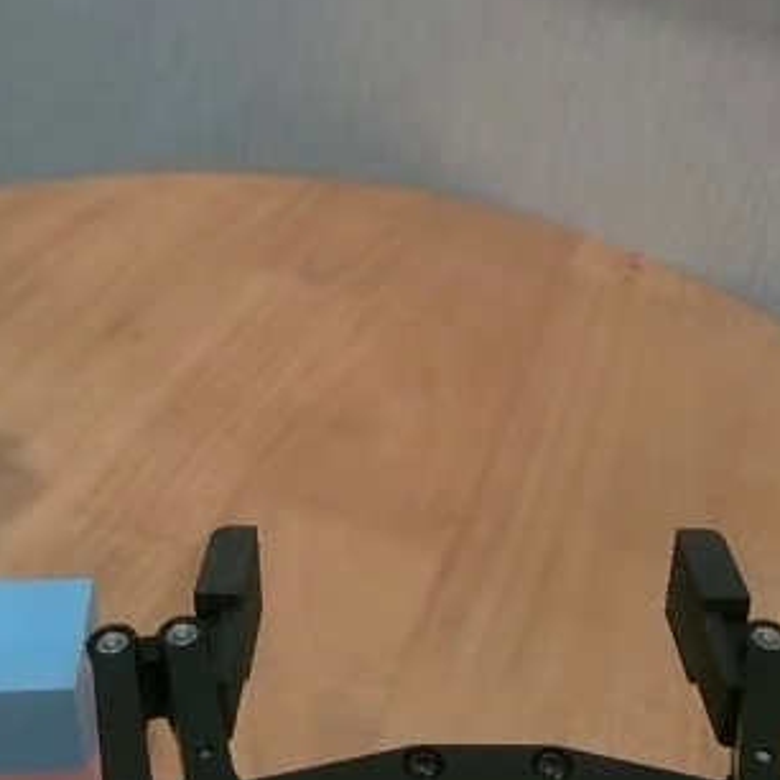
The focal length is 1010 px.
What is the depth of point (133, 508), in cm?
33.5
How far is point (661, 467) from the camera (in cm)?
37.2
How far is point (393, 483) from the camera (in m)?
0.35
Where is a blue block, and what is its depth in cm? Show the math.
Pixel: (11, 686)
Endpoints: (11, 583), (14, 774)
Span in pixels = sqrt((14 - 11)^2 + (774 - 583)^2) = 191 px
Actual span: about 4.1 cm
Depth = focal length * actual span / span in pixels = 1010 * 4.1 / 191 = 21.7 cm
